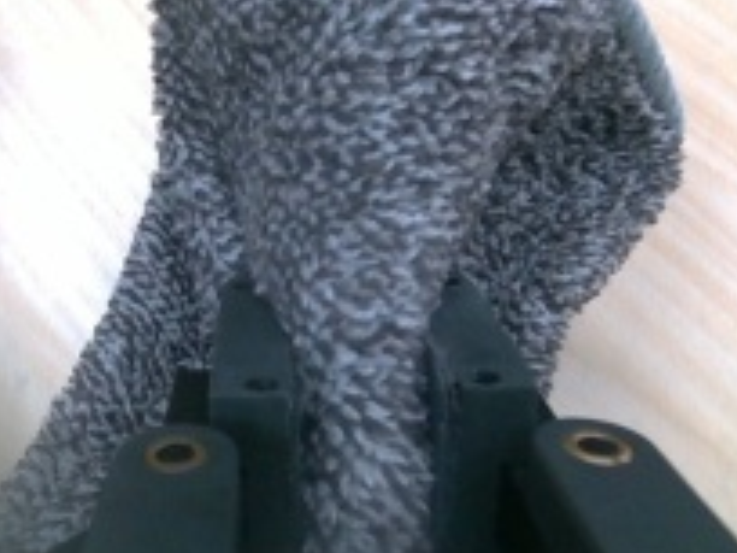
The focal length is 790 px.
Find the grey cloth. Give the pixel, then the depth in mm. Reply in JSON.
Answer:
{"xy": [395, 121], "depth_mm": 73}

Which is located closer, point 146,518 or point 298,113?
point 146,518

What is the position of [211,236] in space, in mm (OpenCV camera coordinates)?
(-19, -5, 92)

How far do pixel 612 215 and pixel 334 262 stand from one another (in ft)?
0.154

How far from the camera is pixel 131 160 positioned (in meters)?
0.173

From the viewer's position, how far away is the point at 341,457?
0.231ft

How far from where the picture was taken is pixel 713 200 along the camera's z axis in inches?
7.52

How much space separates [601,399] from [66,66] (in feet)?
0.464

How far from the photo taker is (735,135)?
200mm

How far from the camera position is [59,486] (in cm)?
9.1

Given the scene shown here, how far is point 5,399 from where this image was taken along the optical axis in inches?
5.80

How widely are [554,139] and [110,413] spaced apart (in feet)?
0.210

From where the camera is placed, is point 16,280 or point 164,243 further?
point 16,280

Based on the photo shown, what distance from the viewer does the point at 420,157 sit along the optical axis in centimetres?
7.3

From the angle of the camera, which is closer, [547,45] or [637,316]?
[547,45]

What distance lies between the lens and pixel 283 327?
76 mm

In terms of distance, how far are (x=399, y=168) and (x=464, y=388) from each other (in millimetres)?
21

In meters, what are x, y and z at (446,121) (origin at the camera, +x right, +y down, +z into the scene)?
(0.007, -0.014, 0.074)
